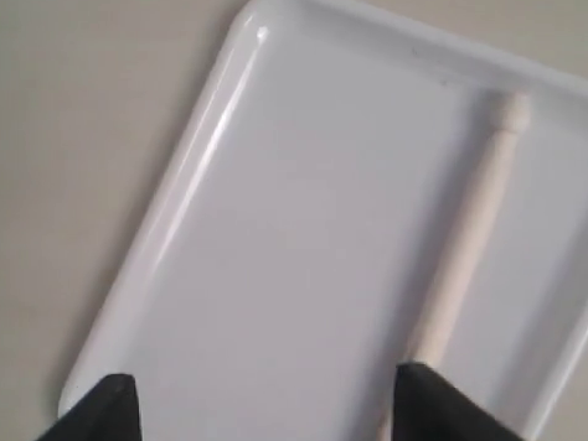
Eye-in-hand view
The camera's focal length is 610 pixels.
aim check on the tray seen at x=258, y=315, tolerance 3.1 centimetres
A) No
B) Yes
A)
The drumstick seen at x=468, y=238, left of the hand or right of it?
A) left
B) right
B)
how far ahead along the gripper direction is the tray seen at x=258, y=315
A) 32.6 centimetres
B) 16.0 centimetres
B)
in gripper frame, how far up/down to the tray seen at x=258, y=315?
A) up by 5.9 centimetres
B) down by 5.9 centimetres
B)
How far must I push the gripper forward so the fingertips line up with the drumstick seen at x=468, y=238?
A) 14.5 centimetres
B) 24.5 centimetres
A)
